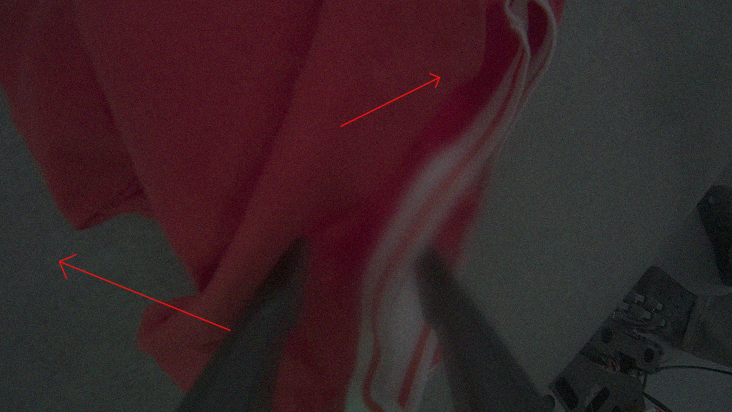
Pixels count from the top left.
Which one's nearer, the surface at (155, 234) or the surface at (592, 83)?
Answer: The surface at (155, 234).
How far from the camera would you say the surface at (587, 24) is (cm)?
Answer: 16.8 centimeters.
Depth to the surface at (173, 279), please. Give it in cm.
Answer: 11.5 centimeters.
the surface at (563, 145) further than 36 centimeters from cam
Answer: No.
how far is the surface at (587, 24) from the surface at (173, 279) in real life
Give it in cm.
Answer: 26.7 centimeters.
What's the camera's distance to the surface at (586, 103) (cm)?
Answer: 16.5 centimeters.
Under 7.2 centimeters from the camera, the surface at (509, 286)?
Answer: No.
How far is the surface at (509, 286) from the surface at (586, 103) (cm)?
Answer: 12.0 centimeters.
